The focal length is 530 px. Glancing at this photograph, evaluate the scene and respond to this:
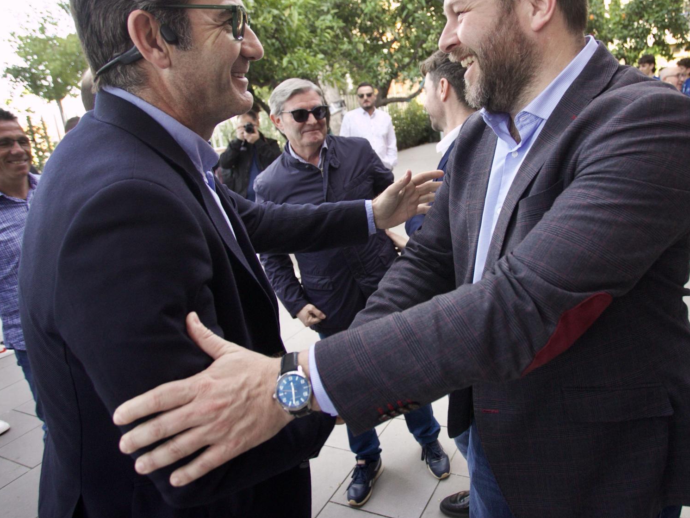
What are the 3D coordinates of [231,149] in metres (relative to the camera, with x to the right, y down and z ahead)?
(-1.21, -1.17, 5.62)

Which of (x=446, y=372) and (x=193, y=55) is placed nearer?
(x=446, y=372)

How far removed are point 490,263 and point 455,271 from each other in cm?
39

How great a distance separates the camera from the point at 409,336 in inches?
40.1

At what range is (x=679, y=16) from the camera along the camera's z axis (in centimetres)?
1368

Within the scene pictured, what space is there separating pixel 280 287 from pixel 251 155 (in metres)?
2.85

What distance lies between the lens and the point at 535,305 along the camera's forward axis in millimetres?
998

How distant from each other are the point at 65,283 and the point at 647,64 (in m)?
11.3

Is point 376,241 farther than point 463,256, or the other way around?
point 376,241

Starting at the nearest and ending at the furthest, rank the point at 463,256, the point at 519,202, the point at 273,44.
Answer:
the point at 519,202
the point at 463,256
the point at 273,44

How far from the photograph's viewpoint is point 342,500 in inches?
118

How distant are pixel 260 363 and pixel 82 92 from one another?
242cm

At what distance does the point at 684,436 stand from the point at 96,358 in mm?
1316

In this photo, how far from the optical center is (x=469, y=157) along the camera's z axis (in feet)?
5.33

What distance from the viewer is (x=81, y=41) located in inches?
51.3

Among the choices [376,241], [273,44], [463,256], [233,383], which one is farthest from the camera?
[273,44]

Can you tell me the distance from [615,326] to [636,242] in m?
0.27

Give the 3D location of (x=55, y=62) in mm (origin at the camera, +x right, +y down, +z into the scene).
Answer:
(-6370, -4348, 11651)

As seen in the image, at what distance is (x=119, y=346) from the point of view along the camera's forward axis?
940 mm

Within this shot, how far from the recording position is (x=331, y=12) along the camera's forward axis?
29.7 ft

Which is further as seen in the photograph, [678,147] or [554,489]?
[554,489]

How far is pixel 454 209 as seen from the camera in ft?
5.25

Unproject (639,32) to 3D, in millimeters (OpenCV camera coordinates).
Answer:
(7853, -6024, 13519)
